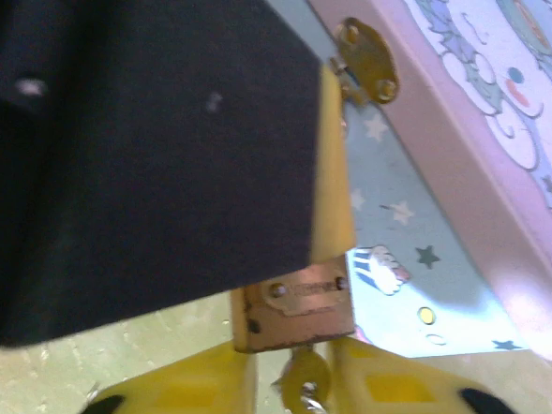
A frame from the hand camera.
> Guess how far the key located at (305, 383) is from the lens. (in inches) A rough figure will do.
3
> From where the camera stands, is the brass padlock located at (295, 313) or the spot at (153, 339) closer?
brass padlock located at (295, 313)
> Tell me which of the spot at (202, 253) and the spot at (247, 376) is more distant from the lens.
spot at (247, 376)
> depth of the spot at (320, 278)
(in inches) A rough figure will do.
3
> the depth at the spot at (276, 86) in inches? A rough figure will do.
2
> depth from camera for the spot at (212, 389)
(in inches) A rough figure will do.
3
